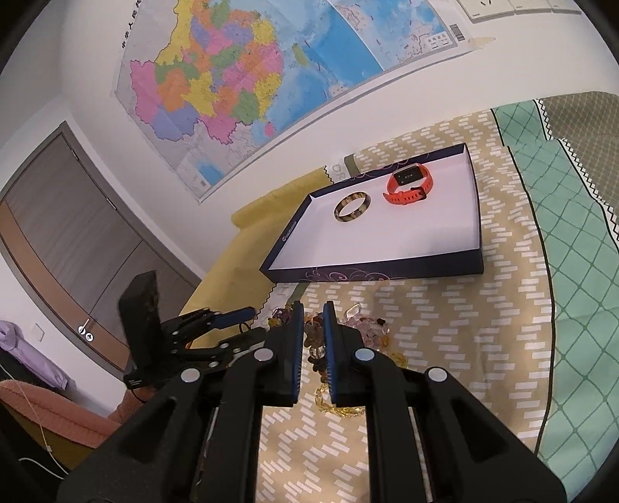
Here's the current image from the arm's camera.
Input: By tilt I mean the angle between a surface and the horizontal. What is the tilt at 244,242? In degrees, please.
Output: 0
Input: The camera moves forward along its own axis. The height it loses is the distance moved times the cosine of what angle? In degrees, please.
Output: 61
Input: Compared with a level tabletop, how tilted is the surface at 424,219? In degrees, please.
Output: 2
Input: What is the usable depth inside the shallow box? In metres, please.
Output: 0.026
